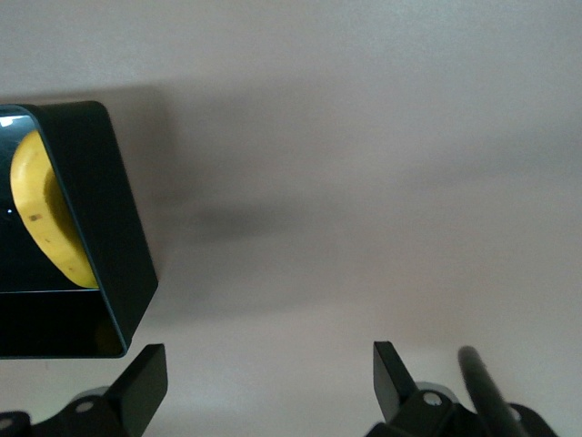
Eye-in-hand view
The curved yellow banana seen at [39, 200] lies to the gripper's left.
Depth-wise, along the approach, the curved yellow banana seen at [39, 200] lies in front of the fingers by 13.4 cm.
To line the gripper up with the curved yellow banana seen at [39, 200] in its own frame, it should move 19.8 cm to the left and 6.1 cm up.
